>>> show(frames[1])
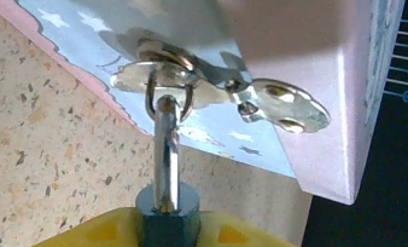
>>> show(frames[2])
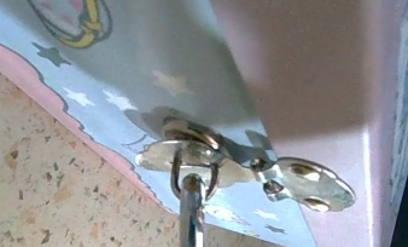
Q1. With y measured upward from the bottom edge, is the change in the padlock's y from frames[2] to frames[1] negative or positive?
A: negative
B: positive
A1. B

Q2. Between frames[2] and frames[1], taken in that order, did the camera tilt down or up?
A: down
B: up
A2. A

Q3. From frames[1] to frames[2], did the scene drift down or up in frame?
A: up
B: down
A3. B

